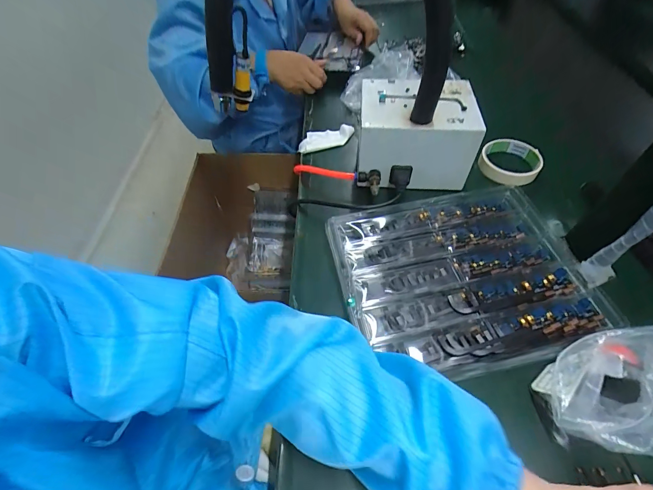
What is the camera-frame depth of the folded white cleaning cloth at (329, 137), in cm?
57.1
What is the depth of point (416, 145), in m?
0.436
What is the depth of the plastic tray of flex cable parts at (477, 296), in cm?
38.7
